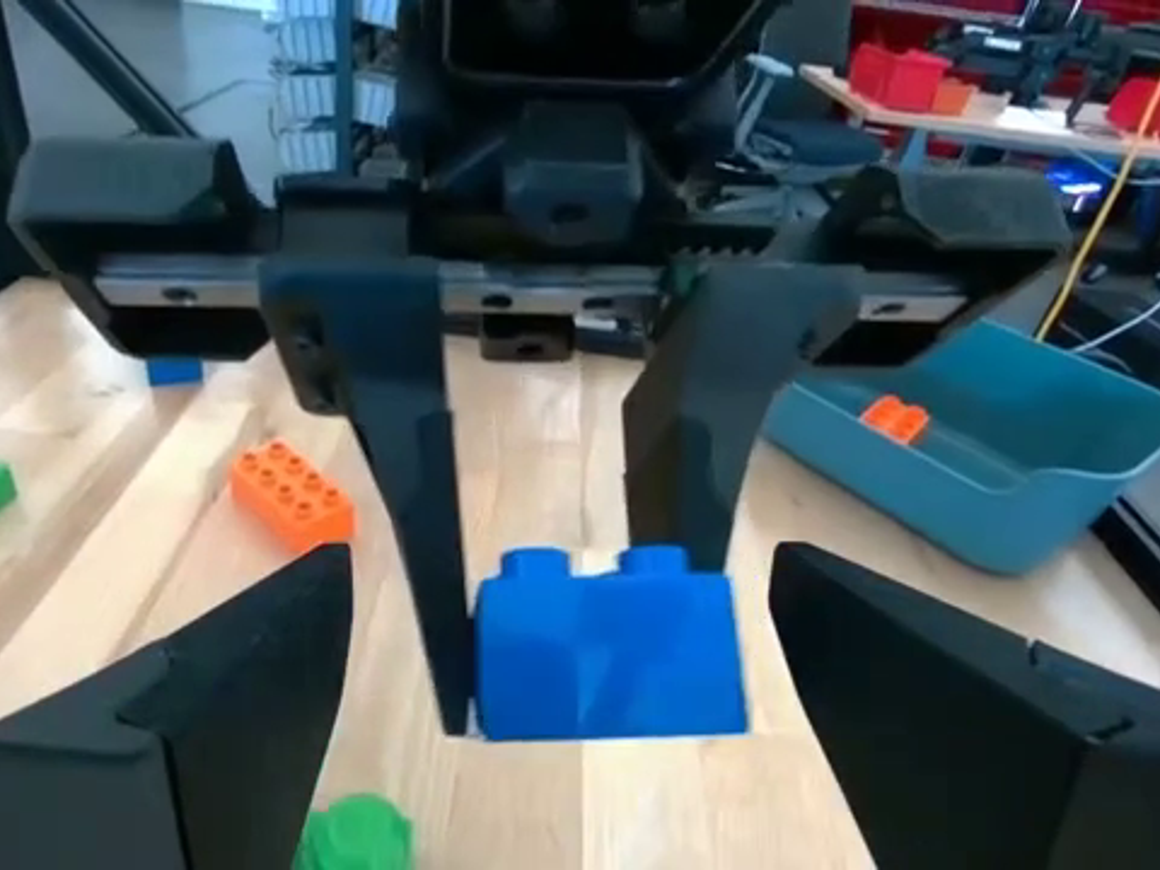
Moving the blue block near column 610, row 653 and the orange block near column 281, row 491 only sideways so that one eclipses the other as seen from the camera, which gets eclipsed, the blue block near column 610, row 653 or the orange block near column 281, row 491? the orange block
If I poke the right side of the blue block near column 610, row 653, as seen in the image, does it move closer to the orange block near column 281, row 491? yes
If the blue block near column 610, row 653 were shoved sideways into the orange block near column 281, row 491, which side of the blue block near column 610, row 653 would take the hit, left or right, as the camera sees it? left
